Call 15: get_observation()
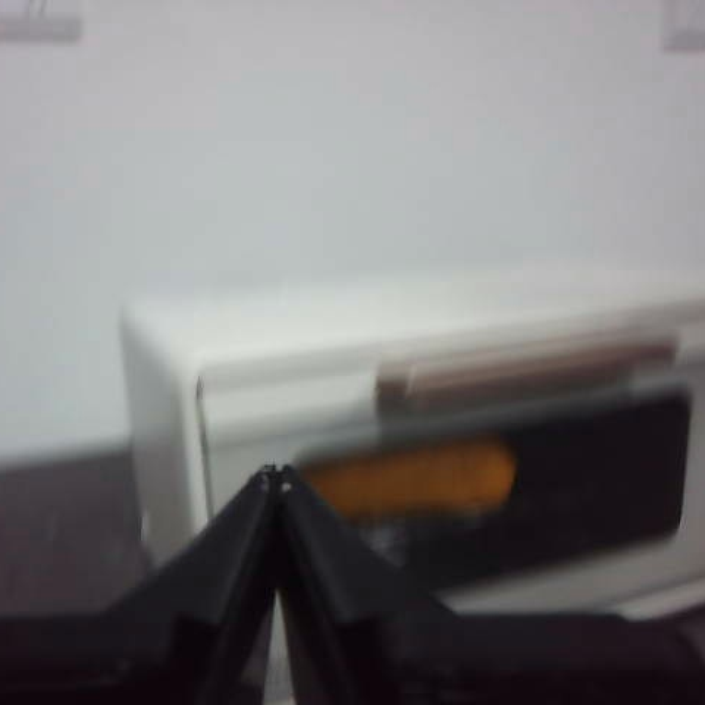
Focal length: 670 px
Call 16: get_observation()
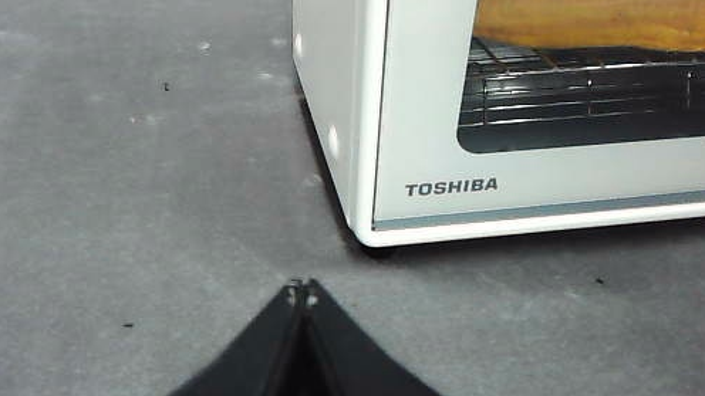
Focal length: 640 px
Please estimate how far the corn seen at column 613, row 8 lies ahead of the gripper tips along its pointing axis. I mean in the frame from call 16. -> 158 millimetres
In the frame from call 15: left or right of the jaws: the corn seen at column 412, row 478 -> Right
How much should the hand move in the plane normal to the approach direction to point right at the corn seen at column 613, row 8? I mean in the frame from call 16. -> Right 122 millimetres, then up 42 millimetres
